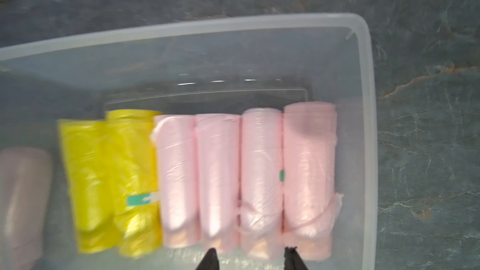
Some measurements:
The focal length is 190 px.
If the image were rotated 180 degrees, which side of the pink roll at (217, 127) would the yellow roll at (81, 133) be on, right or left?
right
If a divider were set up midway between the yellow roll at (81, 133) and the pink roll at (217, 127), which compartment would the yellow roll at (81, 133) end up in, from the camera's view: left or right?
left
